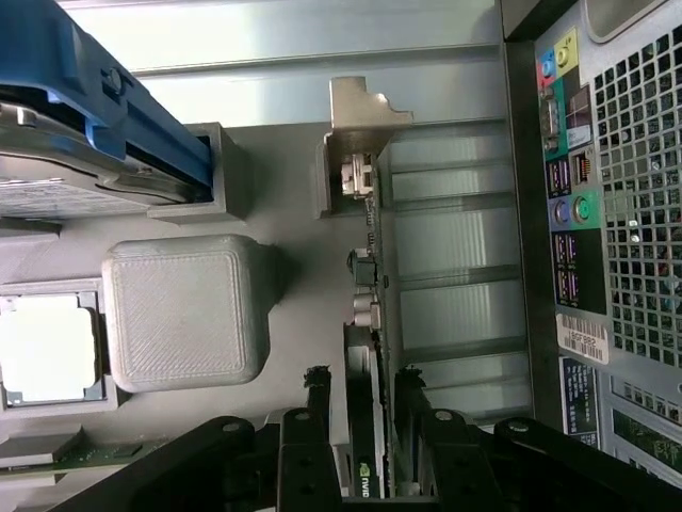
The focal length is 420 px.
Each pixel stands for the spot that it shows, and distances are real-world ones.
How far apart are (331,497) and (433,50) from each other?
21.9 centimetres

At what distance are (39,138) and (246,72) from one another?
156mm

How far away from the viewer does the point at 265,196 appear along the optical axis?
21.4 centimetres

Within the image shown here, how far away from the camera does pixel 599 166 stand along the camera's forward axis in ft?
0.561

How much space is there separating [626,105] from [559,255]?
7.5cm

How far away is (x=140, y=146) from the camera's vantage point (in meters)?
0.108

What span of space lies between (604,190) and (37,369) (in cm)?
26.6

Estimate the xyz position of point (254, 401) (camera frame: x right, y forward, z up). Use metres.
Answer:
(-0.045, 0.218, -0.073)

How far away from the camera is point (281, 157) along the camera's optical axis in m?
0.215

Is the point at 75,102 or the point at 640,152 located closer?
the point at 75,102

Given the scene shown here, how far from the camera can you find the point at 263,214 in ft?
0.704

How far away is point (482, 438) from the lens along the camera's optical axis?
100mm

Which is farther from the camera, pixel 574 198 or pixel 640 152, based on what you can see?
pixel 574 198

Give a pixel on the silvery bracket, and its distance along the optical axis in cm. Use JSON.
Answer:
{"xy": [358, 111], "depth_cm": 9.8}

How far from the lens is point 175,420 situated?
21.6 centimetres

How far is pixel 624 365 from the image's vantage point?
0.168 m

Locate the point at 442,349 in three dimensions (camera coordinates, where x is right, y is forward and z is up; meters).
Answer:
(0.056, 0.228, -0.048)

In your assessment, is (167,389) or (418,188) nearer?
(167,389)
